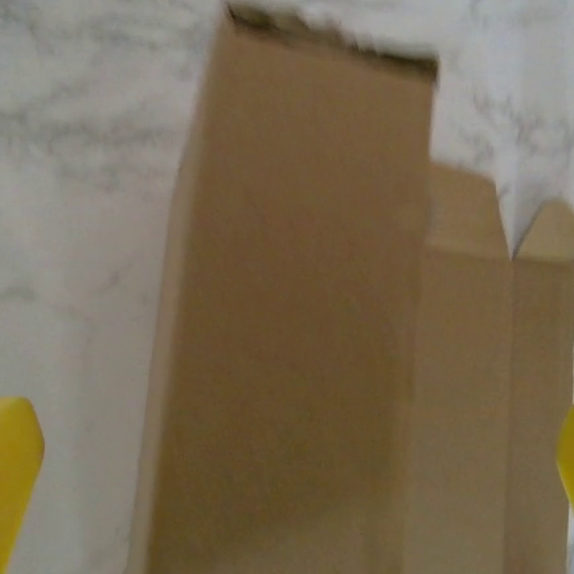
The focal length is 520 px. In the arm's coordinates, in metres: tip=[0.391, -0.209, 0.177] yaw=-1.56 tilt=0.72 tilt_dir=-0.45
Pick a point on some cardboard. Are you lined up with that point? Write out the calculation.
Cardboard: pixel (359, 401)
Spot straight below the gripper: (285, 421)
Gap right in the image ≈ 0.016 m
Gap up in the image ≈ 0.004 m
Image right, in the arm's axes = (cos(yaw), sin(yaw)) = (cos(-1.56), sin(-1.56)) = (0.011, -1.000)
Image up, in the arm's axes = (-sin(yaw), cos(yaw)) = (1.000, 0.011)
Move = gap right × image right + gap up × image up = 0.016 × (0.011, -1.000) + 0.004 × (1.000, 0.011) = (0.004, -0.016) m
Target = tip + move = (0.391, -0.209) + (0.004, -0.016) = (0.395, -0.225) m
Length of the move = √(0.004² + (-0.016)²) = 0.016 m
Lined up (within 0.02 m)? 0.016 < 0.02, so yes
